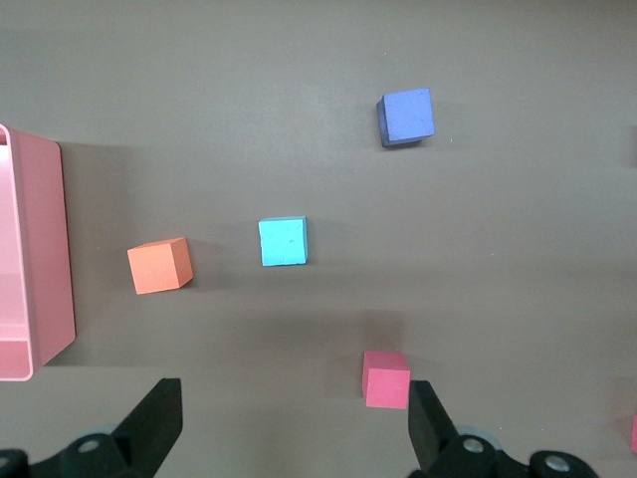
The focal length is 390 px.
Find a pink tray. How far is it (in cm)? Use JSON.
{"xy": [36, 296], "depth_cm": 49.6}
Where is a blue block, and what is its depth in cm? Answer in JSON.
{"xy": [405, 112], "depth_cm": 48.8}
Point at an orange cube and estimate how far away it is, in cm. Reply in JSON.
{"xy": [160, 264], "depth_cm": 51.3}
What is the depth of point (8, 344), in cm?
57.6
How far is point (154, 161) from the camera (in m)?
0.553
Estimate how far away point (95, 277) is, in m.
0.578
